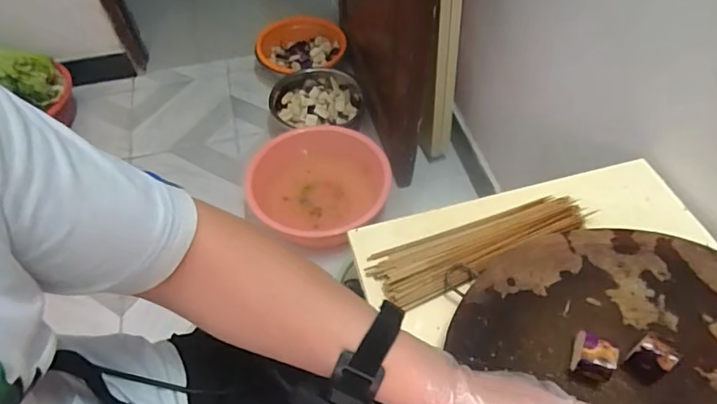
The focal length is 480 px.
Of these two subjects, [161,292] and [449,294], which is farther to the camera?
[449,294]

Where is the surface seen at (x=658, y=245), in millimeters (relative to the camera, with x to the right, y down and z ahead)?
(323, 47, 522)

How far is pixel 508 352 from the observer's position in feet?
1.521

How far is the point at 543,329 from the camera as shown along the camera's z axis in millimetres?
467

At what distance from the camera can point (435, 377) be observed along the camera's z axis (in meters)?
0.351

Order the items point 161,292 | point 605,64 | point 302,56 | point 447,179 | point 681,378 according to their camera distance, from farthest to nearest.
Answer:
1. point 302,56
2. point 447,179
3. point 605,64
4. point 681,378
5. point 161,292

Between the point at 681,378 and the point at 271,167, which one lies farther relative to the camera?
the point at 271,167

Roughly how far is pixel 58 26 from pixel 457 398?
140.9cm

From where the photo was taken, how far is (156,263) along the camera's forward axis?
331 millimetres

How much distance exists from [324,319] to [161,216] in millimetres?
135

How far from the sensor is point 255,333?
0.364 metres

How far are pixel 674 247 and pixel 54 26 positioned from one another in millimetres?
1460

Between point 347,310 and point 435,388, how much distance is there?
0.272 feet

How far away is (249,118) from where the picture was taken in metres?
1.456

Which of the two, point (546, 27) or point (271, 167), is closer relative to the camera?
point (546, 27)

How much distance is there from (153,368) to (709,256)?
22.52 inches

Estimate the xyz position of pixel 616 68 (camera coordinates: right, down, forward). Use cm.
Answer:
(53.6, -27.8, 100.8)

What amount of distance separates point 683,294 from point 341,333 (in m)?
0.367

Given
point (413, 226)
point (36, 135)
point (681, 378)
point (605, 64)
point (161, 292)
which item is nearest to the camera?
point (36, 135)

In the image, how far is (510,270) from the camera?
1.702 feet

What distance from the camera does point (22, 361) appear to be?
0.256m

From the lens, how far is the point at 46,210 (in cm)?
27.1

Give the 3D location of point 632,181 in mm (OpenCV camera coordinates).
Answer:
(351, -27, 621)
